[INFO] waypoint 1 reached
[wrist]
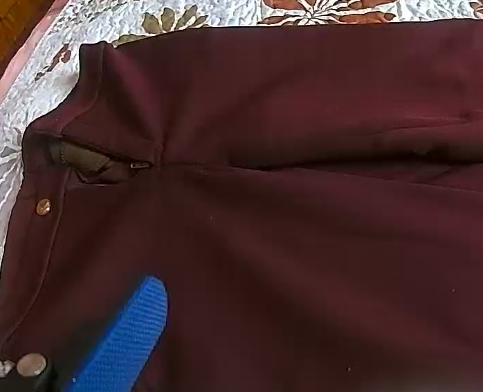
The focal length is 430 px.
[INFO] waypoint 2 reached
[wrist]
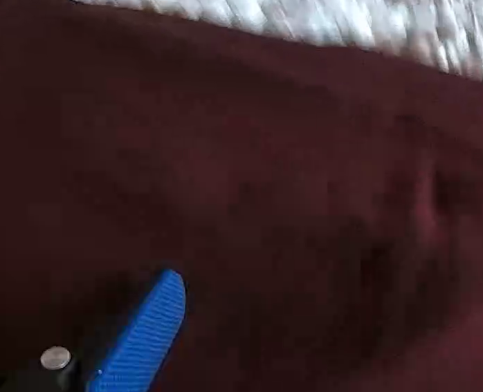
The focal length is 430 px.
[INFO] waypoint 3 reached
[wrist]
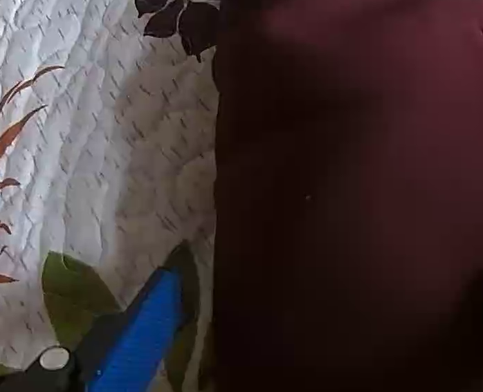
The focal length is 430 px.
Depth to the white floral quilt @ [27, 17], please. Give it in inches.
6.4
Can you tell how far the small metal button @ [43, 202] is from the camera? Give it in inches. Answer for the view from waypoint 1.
14.8
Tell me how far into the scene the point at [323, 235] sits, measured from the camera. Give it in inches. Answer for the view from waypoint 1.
11.1
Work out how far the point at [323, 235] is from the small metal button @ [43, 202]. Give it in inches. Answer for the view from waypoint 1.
10.4
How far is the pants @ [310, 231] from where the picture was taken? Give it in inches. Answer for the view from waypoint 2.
5.3
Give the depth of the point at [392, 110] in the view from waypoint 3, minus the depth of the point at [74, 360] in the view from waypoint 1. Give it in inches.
1.2
